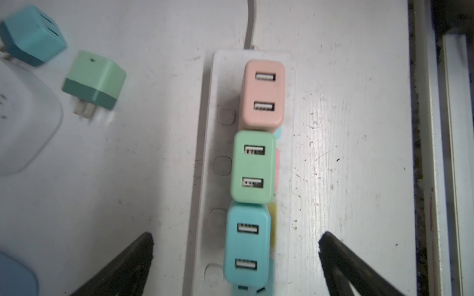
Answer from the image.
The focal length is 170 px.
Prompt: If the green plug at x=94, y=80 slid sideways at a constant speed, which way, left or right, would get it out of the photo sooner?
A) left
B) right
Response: A)

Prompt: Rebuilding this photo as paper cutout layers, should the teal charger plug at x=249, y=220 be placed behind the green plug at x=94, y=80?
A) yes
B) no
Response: B)

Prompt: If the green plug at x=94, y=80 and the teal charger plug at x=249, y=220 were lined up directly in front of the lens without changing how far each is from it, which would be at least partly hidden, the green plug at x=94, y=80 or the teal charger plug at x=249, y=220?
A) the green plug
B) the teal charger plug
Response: A)

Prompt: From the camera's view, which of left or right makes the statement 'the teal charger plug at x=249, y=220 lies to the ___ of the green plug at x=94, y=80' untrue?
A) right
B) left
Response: B)

